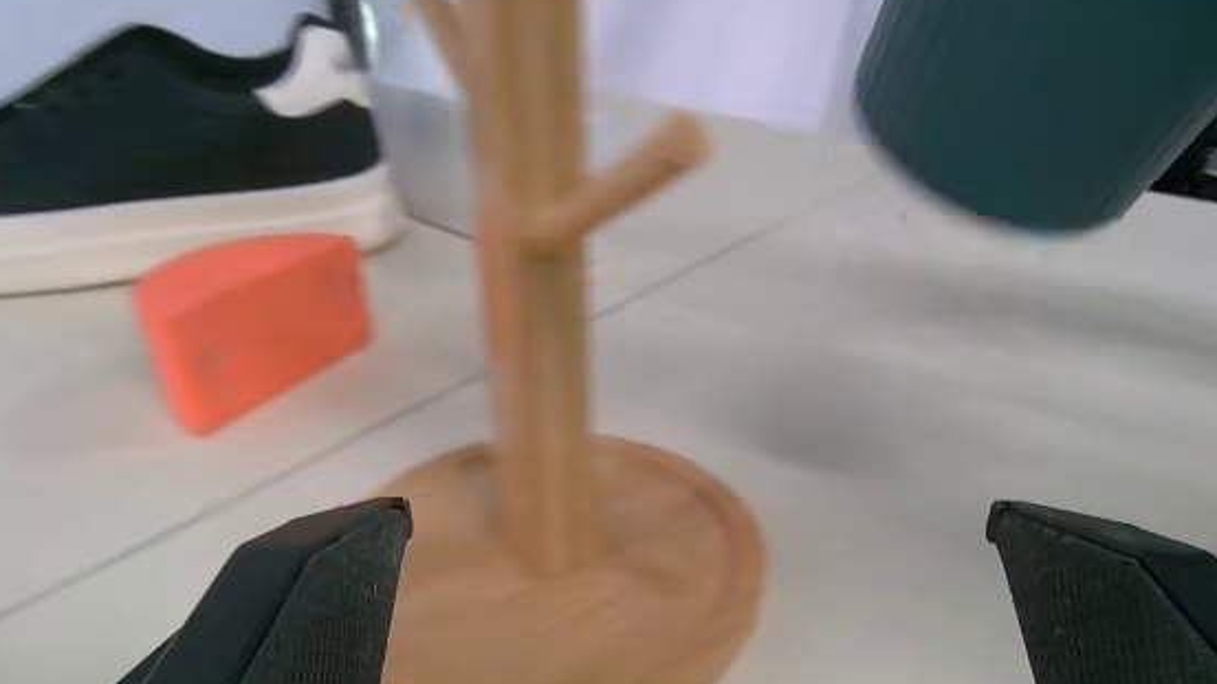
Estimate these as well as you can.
> What is the depth value of the orange block at x=245, y=317? Tell me briefly.
It's about 13.0 inches away.
> Could you tell me the width of the orange block at x=245, y=317? Tell me briefly.
2.4 inches, roughly.
> So how long's the orange block at x=245, y=317? Tell me briefly.
It's about 3.5 inches long.
